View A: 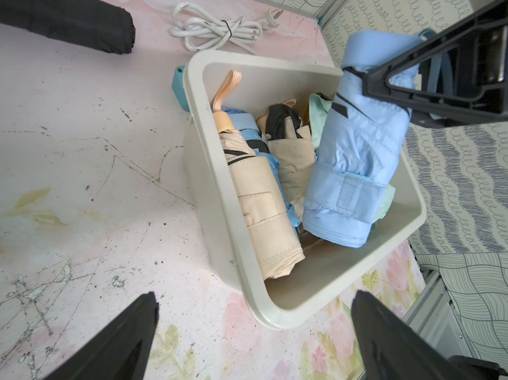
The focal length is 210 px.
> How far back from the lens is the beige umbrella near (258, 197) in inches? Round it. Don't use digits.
Seven inches
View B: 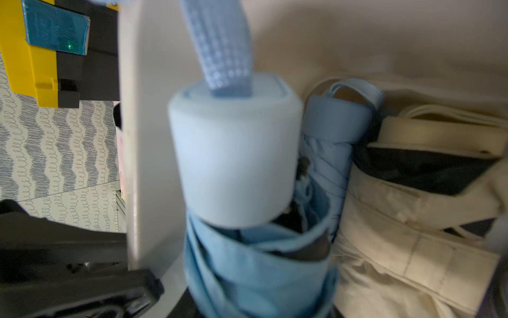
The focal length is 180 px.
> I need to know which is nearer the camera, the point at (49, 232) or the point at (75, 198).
The point at (49, 232)
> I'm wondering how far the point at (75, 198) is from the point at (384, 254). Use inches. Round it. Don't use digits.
Thirty-two inches
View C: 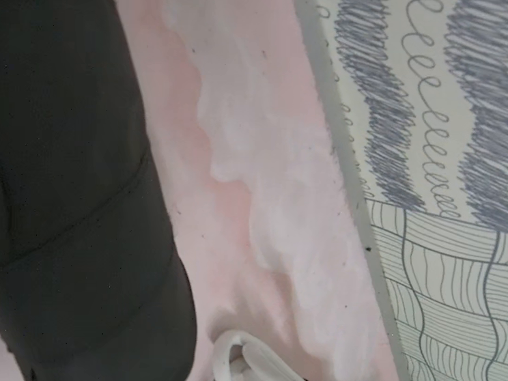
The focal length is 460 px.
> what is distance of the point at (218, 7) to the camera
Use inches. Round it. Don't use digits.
Seven inches
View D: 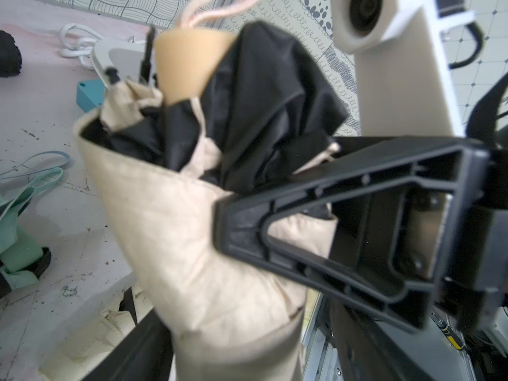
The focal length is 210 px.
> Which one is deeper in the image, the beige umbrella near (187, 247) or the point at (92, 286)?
The point at (92, 286)
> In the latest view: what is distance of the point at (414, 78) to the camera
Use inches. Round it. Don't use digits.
Four inches
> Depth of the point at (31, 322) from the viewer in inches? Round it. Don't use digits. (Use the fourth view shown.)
Eight inches
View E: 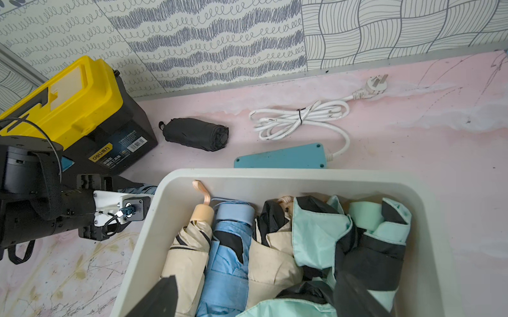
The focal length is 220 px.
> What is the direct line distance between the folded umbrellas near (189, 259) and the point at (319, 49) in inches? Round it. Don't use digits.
Eighteen inches
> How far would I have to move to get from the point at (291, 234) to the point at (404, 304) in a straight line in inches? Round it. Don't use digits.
Five inches
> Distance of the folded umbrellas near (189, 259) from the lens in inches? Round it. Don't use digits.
Nine inches
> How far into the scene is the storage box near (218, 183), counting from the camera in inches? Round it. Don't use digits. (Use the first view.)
Six inches
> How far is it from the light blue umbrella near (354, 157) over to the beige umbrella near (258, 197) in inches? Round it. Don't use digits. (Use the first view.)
Three inches
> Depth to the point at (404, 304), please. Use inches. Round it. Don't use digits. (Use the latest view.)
Eight inches
